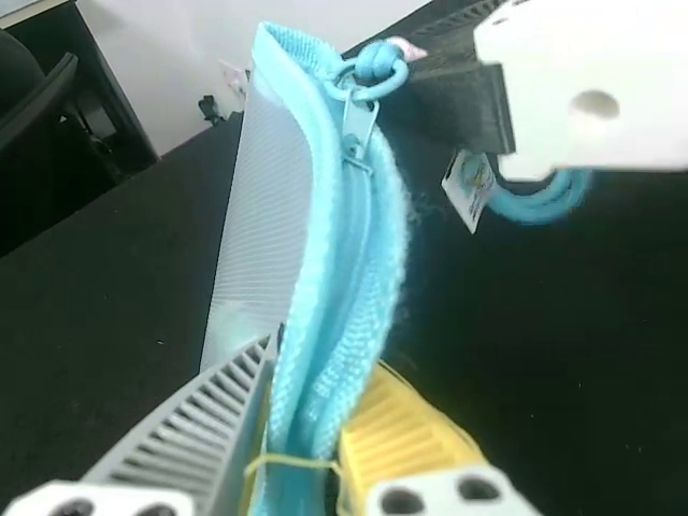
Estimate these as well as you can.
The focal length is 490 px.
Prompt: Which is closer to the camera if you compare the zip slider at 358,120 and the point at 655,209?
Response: the zip slider at 358,120

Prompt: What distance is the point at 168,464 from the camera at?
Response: 81mm

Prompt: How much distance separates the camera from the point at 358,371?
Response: 97mm

